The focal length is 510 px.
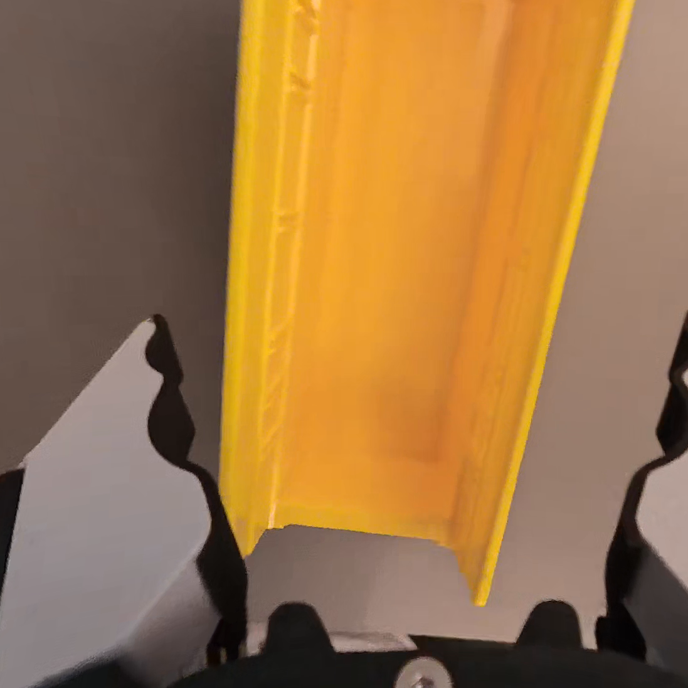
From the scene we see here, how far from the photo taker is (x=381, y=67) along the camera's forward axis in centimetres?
24.4

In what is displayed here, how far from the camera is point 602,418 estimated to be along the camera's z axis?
355mm

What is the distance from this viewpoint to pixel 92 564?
0.241 ft

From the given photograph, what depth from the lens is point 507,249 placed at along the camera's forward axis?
0.21 m

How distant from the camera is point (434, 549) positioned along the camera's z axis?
40.8cm

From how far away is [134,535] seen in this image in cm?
7.6

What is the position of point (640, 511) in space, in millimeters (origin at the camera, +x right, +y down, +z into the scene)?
(43, 24, 66)

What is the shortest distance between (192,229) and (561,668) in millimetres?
338

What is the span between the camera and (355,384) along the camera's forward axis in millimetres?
300

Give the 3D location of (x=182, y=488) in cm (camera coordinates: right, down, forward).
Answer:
(-2.3, 2.2, 8.2)

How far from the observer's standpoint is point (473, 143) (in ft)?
0.82

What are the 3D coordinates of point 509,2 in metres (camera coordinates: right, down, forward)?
(0.080, -0.161, 0.226)

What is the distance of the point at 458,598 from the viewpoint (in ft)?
1.38
